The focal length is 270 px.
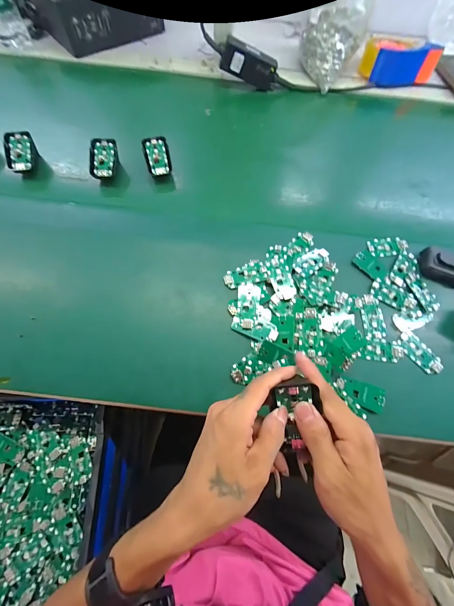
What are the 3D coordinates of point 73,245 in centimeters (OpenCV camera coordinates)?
(-24.2, -9.1, 43.0)

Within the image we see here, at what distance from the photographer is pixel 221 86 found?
0.631m

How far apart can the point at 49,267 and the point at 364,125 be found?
837 mm

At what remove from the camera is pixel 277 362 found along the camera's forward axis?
0.359 m

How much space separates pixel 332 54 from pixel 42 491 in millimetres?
958

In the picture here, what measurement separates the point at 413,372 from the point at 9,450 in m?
0.613

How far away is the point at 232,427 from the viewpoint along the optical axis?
21.1cm

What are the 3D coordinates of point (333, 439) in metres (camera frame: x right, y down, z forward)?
(0.092, 0.119, 0.237)

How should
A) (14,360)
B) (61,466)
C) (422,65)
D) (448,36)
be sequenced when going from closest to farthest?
(14,360) < (61,466) < (422,65) < (448,36)

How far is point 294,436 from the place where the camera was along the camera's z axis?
0.834 feet

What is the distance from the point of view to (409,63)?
597mm

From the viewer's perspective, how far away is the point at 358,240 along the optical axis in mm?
446

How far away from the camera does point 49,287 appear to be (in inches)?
15.85

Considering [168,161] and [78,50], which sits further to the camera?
[78,50]

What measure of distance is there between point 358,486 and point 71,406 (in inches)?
17.13

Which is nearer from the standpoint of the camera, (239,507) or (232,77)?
(239,507)

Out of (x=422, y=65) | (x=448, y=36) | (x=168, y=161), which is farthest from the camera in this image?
(x=448, y=36)

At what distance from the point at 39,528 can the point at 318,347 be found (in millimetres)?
466

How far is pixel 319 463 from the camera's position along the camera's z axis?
0.223m

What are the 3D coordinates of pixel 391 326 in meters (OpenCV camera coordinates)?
(0.241, 0.035, 0.399)

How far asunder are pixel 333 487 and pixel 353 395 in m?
0.168

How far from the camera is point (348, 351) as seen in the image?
0.372m

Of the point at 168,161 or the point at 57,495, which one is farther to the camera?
the point at 168,161
